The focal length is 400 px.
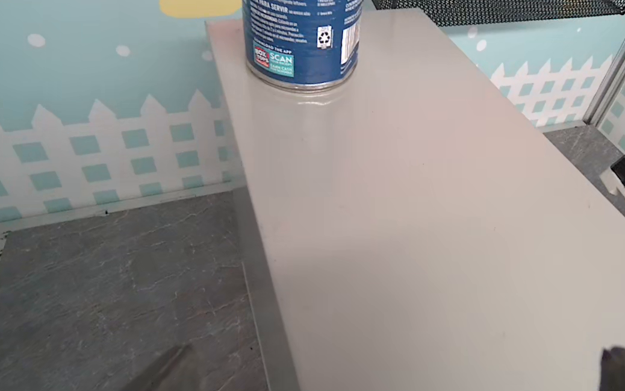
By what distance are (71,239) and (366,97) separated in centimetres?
52.2

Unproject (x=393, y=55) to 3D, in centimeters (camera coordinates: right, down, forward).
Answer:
(7.0, -11.3, 33.0)

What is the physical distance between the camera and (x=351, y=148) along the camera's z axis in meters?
0.25

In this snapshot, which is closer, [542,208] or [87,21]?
[542,208]

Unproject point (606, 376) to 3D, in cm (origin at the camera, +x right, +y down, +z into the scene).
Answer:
(6.6, 3.8, 8.4)

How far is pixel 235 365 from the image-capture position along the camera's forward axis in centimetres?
53.3

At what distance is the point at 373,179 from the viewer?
0.24 meters

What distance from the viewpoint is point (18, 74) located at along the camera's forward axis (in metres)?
0.55

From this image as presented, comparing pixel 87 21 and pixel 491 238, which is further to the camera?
pixel 87 21

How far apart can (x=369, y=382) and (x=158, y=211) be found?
56.8 centimetres

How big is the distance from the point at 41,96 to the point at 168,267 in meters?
0.26

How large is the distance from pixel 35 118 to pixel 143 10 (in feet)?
0.65

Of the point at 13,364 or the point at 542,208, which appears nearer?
the point at 542,208

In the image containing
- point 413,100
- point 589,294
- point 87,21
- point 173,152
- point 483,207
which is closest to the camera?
point 589,294

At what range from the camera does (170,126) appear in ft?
2.11

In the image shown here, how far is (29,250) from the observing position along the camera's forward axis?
63.8cm

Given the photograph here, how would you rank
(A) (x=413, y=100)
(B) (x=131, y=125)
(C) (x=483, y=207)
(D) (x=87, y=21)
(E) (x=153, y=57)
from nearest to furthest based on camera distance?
(C) (x=483, y=207), (A) (x=413, y=100), (D) (x=87, y=21), (E) (x=153, y=57), (B) (x=131, y=125)

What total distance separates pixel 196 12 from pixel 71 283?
359 millimetres

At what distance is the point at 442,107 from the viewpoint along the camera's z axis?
0.28 metres

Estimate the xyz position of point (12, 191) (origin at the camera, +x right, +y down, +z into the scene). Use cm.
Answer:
(-40.1, -1.3, 66.3)

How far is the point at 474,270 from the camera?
20.0cm

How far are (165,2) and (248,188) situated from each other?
388 millimetres

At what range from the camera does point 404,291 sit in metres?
0.19
